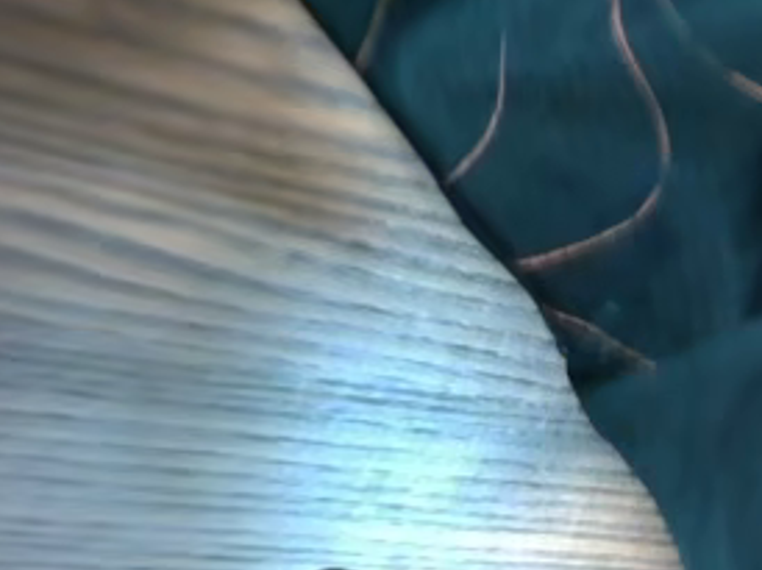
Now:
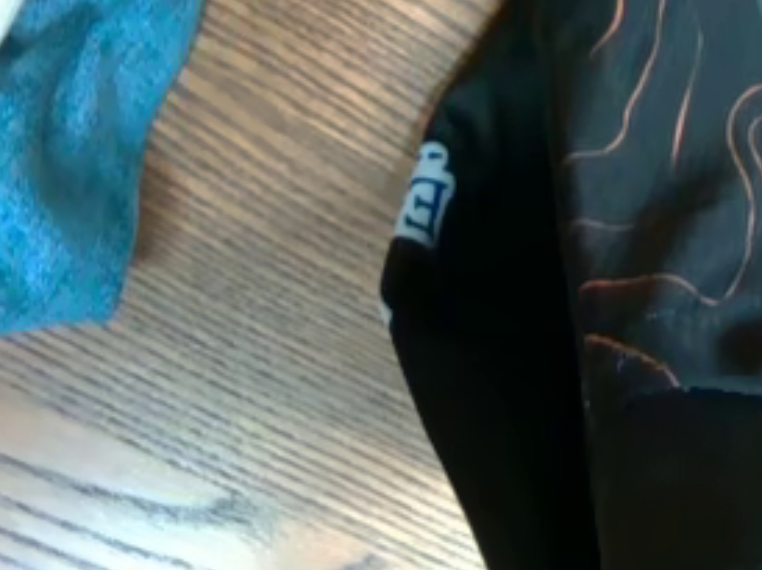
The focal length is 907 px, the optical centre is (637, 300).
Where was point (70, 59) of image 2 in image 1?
out of view
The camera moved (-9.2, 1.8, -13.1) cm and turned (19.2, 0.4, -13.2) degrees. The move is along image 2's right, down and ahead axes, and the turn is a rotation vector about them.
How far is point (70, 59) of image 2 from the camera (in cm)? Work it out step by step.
Match in image 1: out of view, so can't triangulate
Estimated depth ≈ 18.1 cm
